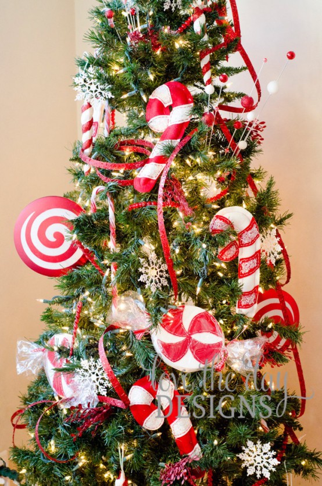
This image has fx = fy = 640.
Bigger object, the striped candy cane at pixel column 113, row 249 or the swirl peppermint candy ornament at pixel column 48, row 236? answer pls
The striped candy cane.
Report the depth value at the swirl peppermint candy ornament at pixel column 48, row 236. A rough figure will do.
178 cm.
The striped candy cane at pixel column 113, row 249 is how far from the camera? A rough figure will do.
162 cm.
